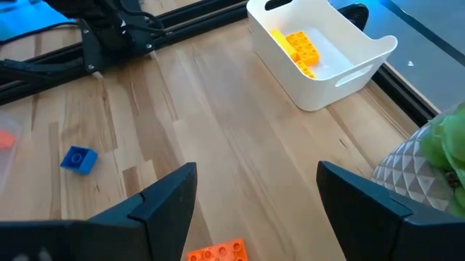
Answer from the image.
If you walked around to the far side and faced the camera, would the red-orange block at column 228, row 251 be on your left or right relative to the blue block at column 80, row 159?
left
If a scanner swept across the photo starting from its right edge, which would it reach first, the blue block at column 80, row 159 or the red-orange block at column 228, row 251?
the red-orange block
Which is safer from a crop that removes the bottom part of the photo, the red-orange block at column 228, row 251 or the blue block at column 80, row 159?
the blue block
